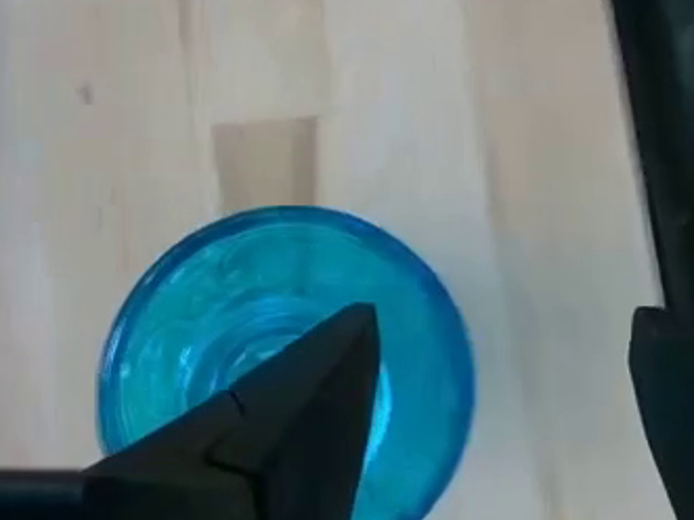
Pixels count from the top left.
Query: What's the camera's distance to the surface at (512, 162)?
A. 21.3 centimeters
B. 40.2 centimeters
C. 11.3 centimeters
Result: A. 21.3 centimeters
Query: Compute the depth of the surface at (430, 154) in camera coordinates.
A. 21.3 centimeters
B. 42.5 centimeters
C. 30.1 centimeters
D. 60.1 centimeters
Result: A. 21.3 centimeters
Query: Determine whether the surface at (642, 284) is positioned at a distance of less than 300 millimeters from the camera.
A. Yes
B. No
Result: A. Yes
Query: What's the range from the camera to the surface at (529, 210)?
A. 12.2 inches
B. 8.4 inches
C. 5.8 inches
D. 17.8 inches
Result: B. 8.4 inches
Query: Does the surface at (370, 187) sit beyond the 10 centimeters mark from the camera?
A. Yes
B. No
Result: A. Yes
